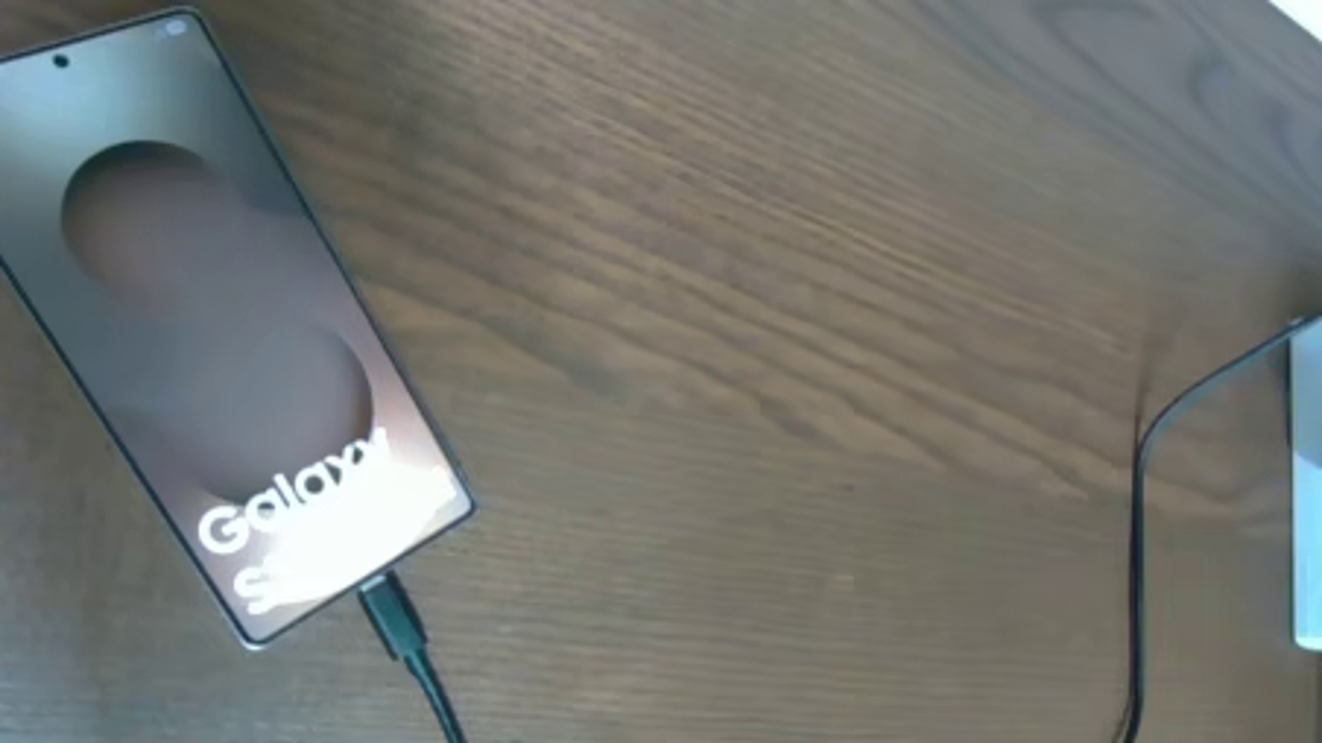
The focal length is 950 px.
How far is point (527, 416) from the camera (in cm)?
31.7
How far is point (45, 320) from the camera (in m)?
0.238
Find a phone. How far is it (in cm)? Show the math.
Pixel: (97, 141)
Edge pixels: (41, 48), (374, 571)
Span in the image = sqrt((374 - 41)^2 + (571 - 48)^2) = 620 px
Physical span ≈ 16.1 cm
Depth = focal length * physical span / span in the image = 950 * 16.1 / 620 = 24.7 cm
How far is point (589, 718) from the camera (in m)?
0.320
